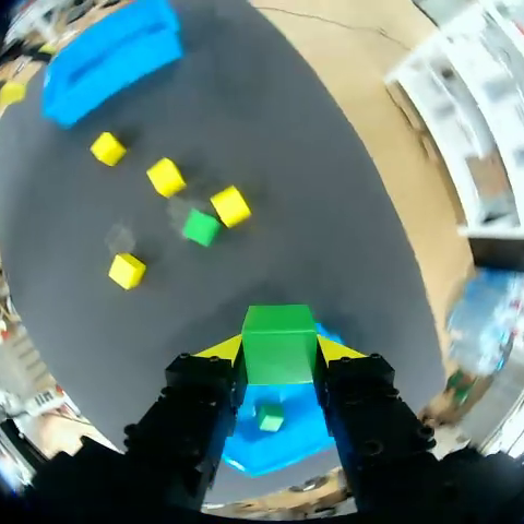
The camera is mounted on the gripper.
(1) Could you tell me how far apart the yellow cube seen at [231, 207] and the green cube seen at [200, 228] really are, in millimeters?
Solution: 41 millimeters.
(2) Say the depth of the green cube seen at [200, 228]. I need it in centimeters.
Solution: 23.3 centimeters.
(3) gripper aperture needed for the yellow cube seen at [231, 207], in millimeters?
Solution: 31 millimeters.
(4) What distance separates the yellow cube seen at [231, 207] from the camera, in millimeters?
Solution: 235 millimeters.
